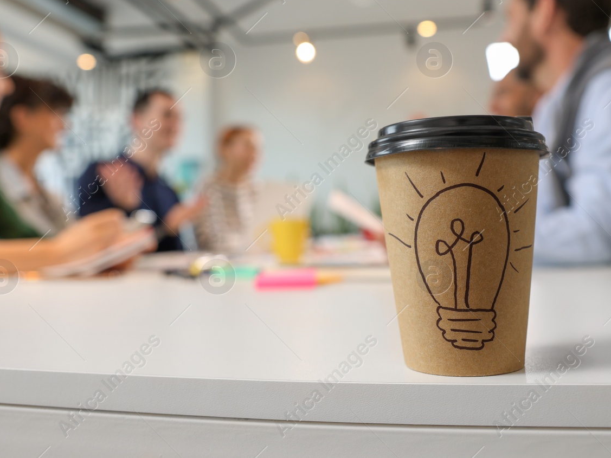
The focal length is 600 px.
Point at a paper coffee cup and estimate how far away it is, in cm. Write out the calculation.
Location: (460, 238)
Edges: (455, 118), (465, 373)
Apparent size = sqrt((465 - 455)^2 + (373 - 118)^2) = 255 px
True size ≈ 12.0 cm
Distance = focal length * true size / apparent size = 600 * 12.0 / 255 = 28.2 cm
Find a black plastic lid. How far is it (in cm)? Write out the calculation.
Location: (457, 135)
Edges: (369, 144), (542, 135)
Apparent size = sqrt((542 - 369)^2 + (144 - 135)^2) = 173 px
True size ≈ 8.2 cm
Distance = focal length * true size / apparent size = 600 * 8.2 / 173 = 28.4 cm
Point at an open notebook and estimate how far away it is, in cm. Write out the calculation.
Location: (104, 256)
Edges: (44, 277), (154, 238)
Apparent size = sqrt((154 - 44)^2 + (277 - 238)^2) = 117 px
True size ≈ 13.8 cm
Distance = focal length * true size / apparent size = 600 * 13.8 / 117 = 70.8 cm
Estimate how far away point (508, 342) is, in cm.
28.6
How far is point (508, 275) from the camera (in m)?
0.29
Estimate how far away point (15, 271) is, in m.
0.72
